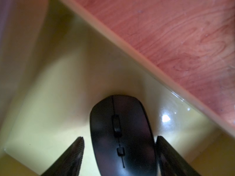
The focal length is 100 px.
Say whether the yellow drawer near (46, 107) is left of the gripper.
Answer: Yes
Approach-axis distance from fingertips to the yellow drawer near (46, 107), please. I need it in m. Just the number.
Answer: 0.032
